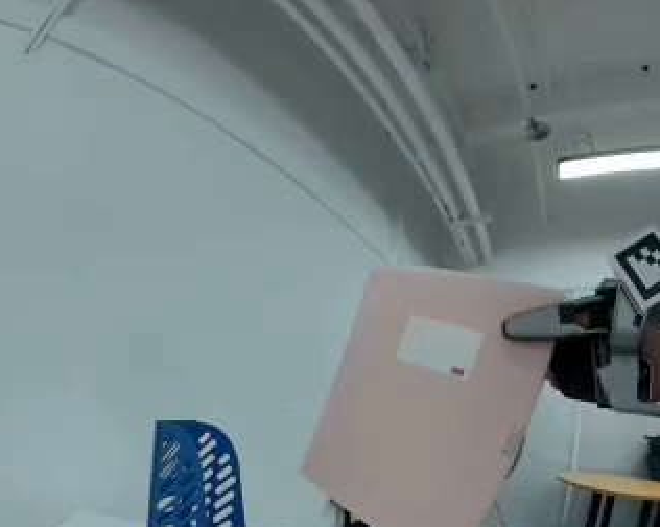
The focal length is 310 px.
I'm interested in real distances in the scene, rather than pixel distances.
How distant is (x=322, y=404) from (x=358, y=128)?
2.16 metres

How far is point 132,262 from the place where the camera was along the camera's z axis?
845 mm

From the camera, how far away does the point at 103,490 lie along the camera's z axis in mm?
552

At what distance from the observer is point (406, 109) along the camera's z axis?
2095 mm

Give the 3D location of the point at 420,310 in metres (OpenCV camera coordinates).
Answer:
(0.117, 0.056, 0.417)

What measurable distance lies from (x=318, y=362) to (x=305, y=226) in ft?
2.28

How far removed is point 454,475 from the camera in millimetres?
305

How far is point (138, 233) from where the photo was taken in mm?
890

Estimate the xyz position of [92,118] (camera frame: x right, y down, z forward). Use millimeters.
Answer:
(-703, -526, 845)

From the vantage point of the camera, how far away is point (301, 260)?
1594 mm

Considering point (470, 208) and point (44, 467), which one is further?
point (470, 208)

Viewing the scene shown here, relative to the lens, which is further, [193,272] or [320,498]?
[320,498]

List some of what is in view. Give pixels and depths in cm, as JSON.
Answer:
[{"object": "file holder", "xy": [189, 475], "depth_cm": 33.5}, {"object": "folder", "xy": [431, 429], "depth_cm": 34.5}]

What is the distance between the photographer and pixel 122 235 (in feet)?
2.75

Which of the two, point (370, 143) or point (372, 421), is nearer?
point (372, 421)

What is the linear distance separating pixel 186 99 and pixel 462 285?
1287mm

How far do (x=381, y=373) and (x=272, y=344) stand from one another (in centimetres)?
94.2

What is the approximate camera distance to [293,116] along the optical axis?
6.154ft
